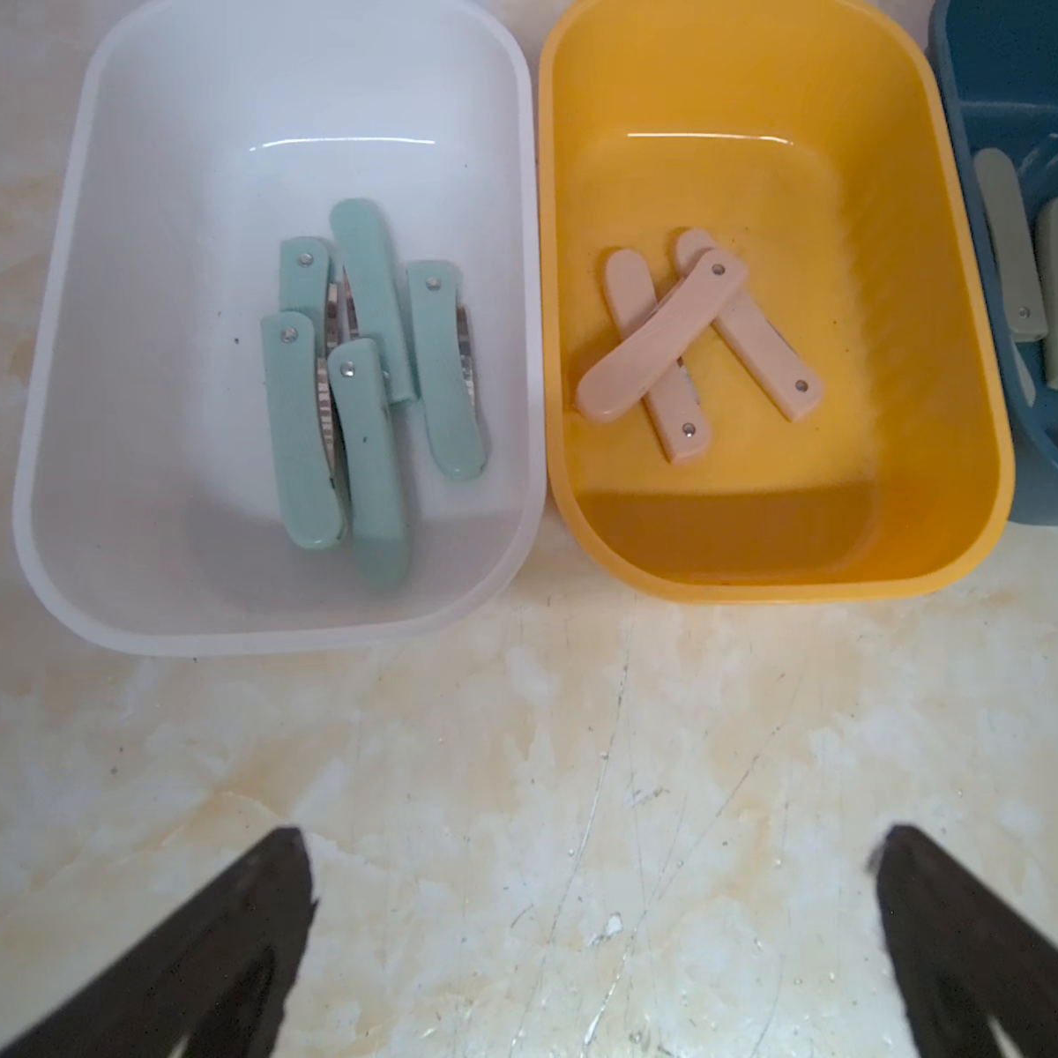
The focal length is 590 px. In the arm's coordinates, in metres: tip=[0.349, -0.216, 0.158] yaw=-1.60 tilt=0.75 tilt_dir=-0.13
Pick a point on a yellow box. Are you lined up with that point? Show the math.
Yellow box: at (926, 320)
Spot straight below the gripper: (554, 765)
Offset right in the image ≈ 0.149 m
Offset up in the image ≈ 0.162 m
Image right, in the arm's axes = (cos(yaw), sin(yaw)) = (cos(-1.60), sin(-1.60)) = (-0.029, -1.000)
Image up, in the arm's axes = (-sin(yaw), cos(yaw)) = (1.000, -0.029)
Move = offset right · image right + offset up · image up = 0.149 · (-0.029, -1.000) + 0.162 · (1.000, -0.029) = (0.158, -0.154) m
Goal = tip + move = (0.349, -0.216) + (0.158, -0.154) = (0.507, -0.370) m
Distance to move = √(0.158² + (-0.154)²) = 0.221 m
Lined up (within 0.02 m)? 0.221 ≥ 0.02, so no
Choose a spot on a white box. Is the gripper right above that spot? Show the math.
White box: at (46, 367)
Spot straight below the gripper: (554, 765)
Offset right in the image ≈ -0.168 m
Offset up in the image ≈ 0.122 m
Image right, in the arm's axes = (cos(yaw), sin(yaw)) = (cos(-1.60), sin(-1.60)) = (-0.029, -1.000)
Image up, in the arm's axes = (-sin(yaw), cos(yaw)) = (1.000, -0.029)
Move = offset right · image right + offset up · image up = -0.168 · (-0.029, -1.000) + 0.122 · (1.000, -0.029) = (0.127, 0.164) m
Goal = tip + move = (0.349, -0.216) + (0.127, 0.164) = (0.476, -0.052) m
Distance to move = √(0.127² + 0.164²) = 0.207 m
Lined up (within 0.02 m)? 0.207 ≥ 0.02, so no
